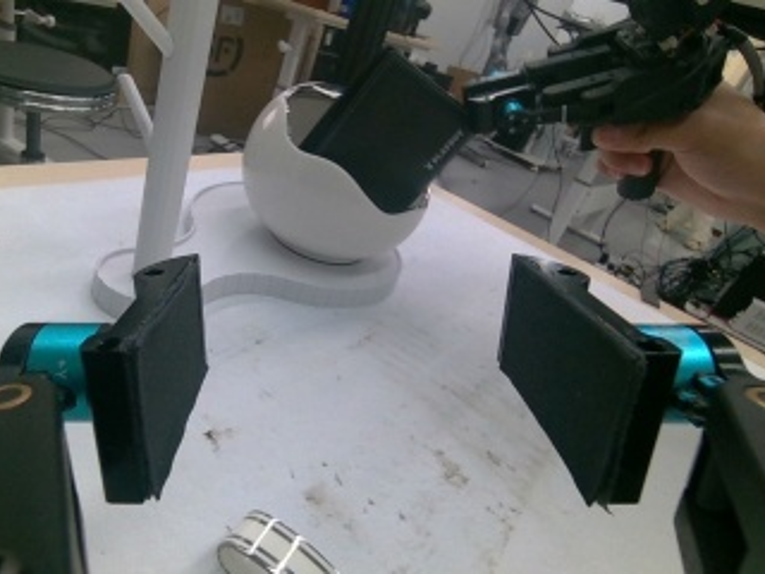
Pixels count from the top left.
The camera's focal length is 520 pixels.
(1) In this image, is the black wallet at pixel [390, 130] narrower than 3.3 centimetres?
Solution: no
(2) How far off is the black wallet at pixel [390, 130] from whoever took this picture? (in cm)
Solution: 31.0
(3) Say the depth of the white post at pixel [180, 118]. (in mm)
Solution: 246
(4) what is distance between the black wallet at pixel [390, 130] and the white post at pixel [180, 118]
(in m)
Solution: 0.128
